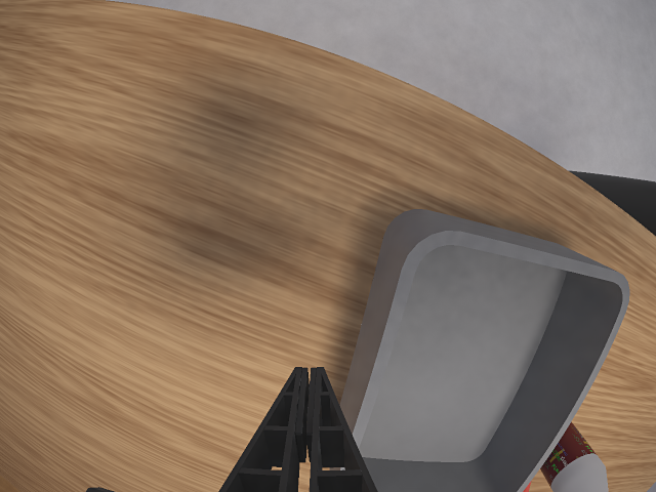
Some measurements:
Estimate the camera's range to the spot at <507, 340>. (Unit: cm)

27.6 cm.

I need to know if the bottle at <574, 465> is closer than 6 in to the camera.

No.

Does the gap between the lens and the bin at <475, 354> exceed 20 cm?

Yes.

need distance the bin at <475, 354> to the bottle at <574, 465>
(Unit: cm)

14.6 cm.

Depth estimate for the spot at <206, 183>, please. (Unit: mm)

255 mm.

